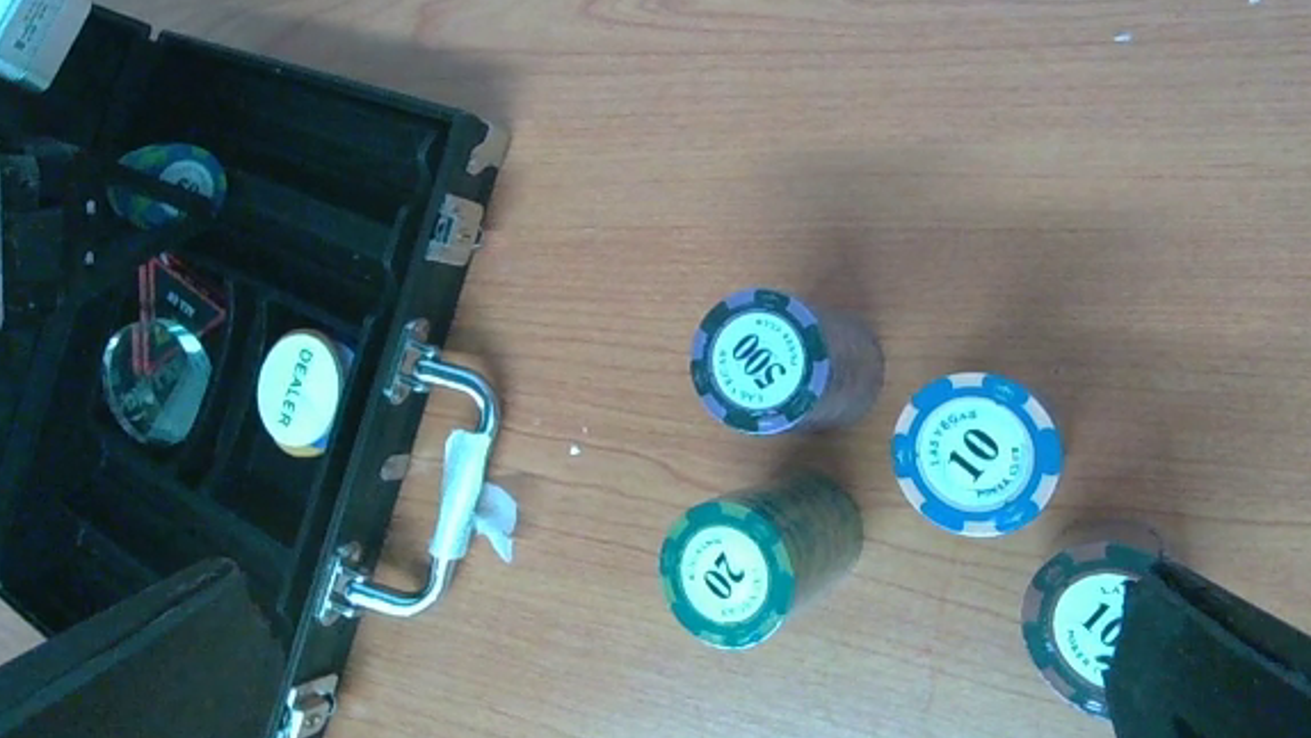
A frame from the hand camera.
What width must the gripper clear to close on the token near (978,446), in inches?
1.5 inches

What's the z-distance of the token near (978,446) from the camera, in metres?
0.219 metres

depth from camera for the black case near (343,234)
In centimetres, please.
39.8 centimetres

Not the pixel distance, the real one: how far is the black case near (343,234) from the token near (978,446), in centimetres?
29.3 centimetres

